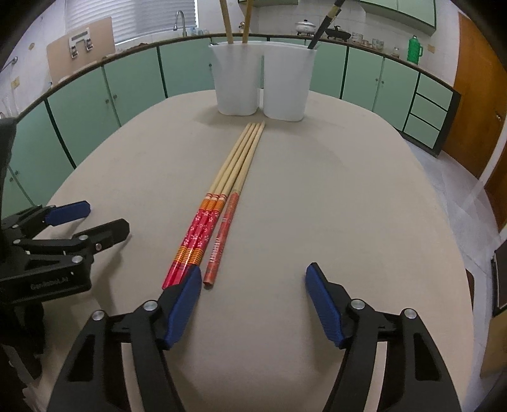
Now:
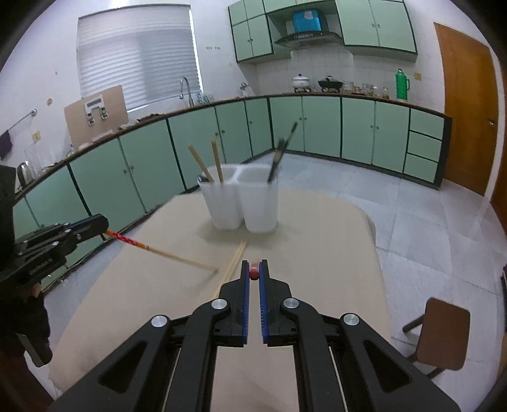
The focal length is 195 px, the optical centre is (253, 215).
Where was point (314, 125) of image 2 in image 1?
[315, 68]
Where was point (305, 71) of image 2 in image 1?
[312, 18]
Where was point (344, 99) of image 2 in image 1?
[351, 48]
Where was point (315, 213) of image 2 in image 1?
[346, 115]
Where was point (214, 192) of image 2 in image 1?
[231, 58]
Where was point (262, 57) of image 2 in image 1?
[267, 0]
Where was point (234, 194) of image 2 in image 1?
[257, 64]
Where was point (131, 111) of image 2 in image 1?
[119, 43]
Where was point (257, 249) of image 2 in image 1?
[280, 132]
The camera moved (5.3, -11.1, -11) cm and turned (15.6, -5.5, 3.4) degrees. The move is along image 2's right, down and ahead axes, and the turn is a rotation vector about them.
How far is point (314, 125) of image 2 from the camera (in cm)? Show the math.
Same point in image 1: (315, 68)
Lens distortion: too large to triangulate
Estimated depth ≈ 202.4 cm
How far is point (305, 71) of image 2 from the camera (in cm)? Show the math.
Same point in image 1: (312, 18)
Lens distortion: too large to triangulate
Estimated depth ≈ 211.0 cm
